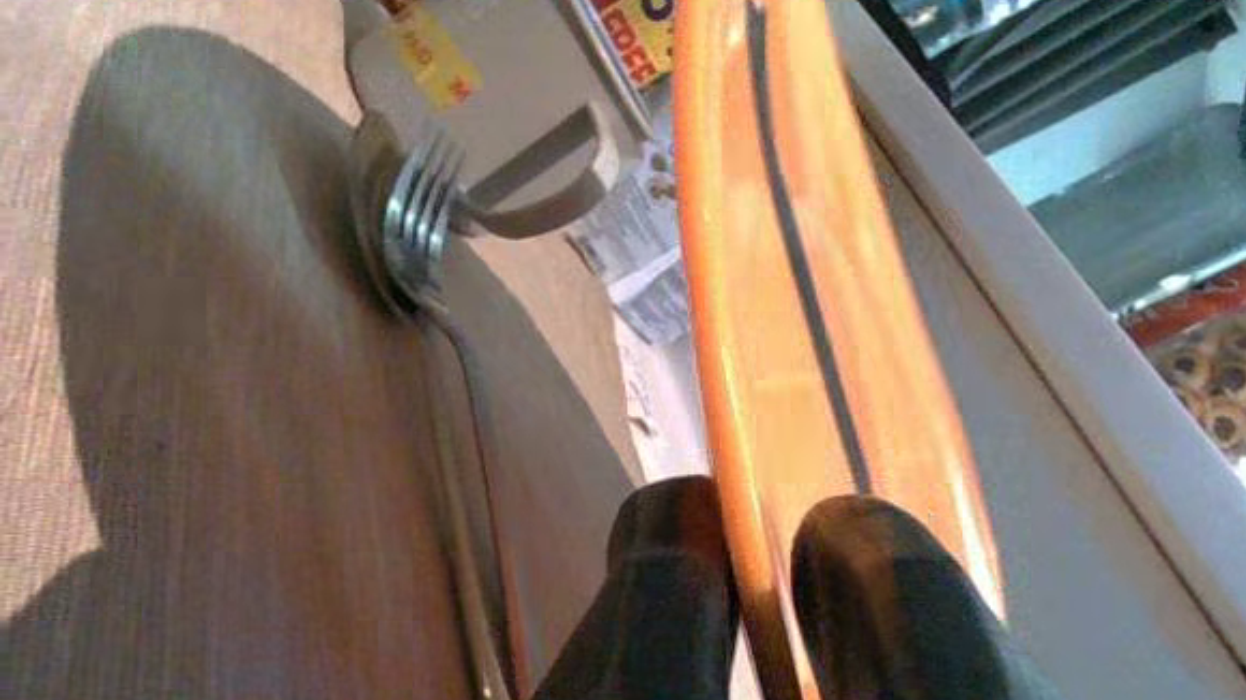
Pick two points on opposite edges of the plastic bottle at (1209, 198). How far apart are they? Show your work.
Physical span ~ 11.1 cm
Endpoints: (1170, 131), (1240, 250)
Span in the image = sqrt((1240 - 1170)**2 + (250 - 131)**2) = 138 px
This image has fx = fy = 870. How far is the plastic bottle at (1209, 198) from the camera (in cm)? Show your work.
Distance from the camera = focal length * physical span / span in the image = 870 * 11.1 / 138 = 70.0 cm
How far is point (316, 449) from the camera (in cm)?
16.6
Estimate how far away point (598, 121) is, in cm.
28.2
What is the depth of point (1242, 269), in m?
0.639
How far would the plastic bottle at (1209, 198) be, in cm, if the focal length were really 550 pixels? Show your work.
Distance from the camera = focal length * physical span / span in the image = 550 * 11.1 / 138 = 44.2 cm
